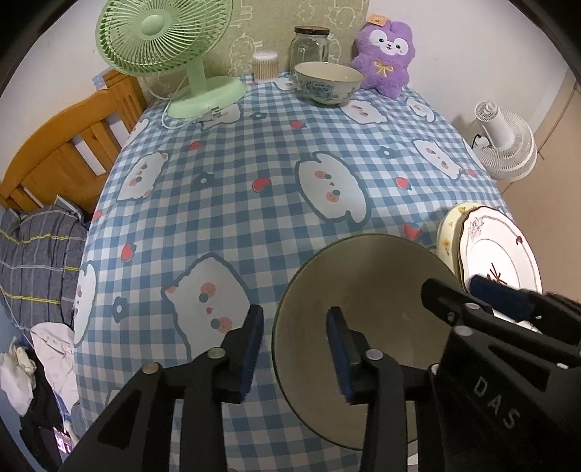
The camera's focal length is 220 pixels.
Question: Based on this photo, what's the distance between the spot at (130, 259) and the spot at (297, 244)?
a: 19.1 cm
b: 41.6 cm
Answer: a: 19.1 cm

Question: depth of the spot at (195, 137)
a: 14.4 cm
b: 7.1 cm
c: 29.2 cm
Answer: c: 29.2 cm

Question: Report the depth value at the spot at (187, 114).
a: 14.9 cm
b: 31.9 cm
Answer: b: 31.9 cm

